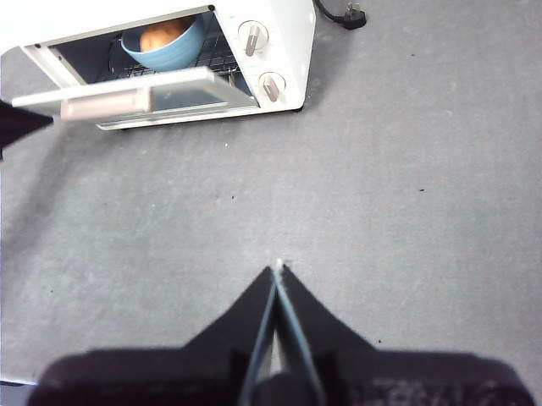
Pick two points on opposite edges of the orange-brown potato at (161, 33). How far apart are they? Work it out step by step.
True size ~ 7.2 cm
Edges: (140, 41), (190, 23)
Size in pixels = sqrt((190 - 140)**2 + (41 - 23)**2) = 53 px
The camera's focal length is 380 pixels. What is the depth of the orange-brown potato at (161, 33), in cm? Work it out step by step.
Depth = focal length * true size / size in pixels = 380 * 7.2 / 53 = 51.6 cm
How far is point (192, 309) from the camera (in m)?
0.462
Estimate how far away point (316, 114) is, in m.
0.572
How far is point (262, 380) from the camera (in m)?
0.102
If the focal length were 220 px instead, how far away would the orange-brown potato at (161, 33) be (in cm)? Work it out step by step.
Depth = focal length * true size / size in pixels = 220 * 7.2 / 53 = 29.9 cm
